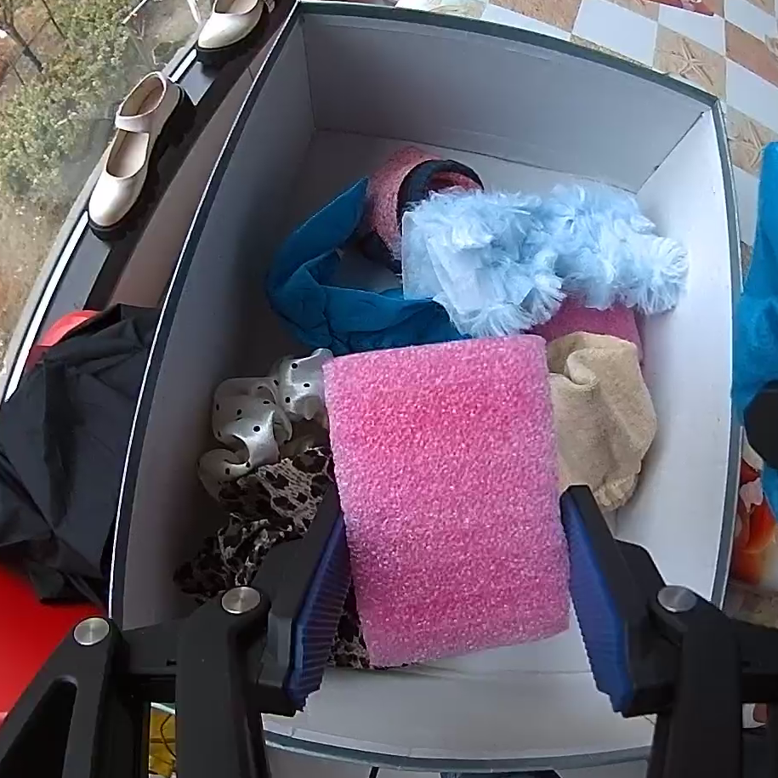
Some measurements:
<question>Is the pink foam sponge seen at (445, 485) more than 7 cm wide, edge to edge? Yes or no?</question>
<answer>no</answer>
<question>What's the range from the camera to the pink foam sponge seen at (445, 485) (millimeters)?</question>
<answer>I'd say 102 mm.</answer>
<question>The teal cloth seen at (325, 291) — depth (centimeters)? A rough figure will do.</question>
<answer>The teal cloth seen at (325, 291) sits about 21 cm away.</answer>
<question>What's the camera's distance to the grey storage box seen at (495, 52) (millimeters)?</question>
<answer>Roughly 205 mm from the viewpoint.</answer>
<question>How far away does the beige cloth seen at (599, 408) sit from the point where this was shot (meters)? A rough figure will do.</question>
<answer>Approximately 0.20 m.</answer>
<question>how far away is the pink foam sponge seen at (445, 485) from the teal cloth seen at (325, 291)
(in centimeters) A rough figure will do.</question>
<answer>approx 13 cm</answer>
